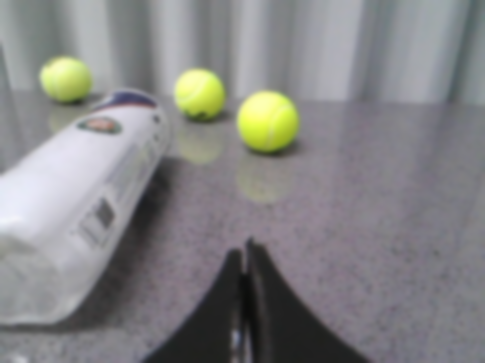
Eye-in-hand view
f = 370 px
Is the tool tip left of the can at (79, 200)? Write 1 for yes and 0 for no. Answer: 0
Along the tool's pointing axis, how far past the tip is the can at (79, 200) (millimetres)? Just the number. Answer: 78
